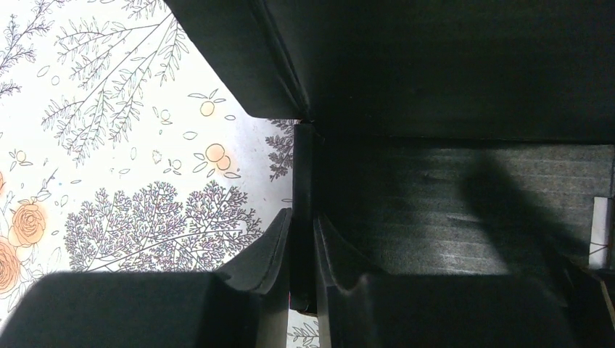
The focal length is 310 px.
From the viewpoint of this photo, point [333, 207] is 15 centimetres away.
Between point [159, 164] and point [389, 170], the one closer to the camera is point [389, 170].
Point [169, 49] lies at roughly 17 centimetres from the camera.
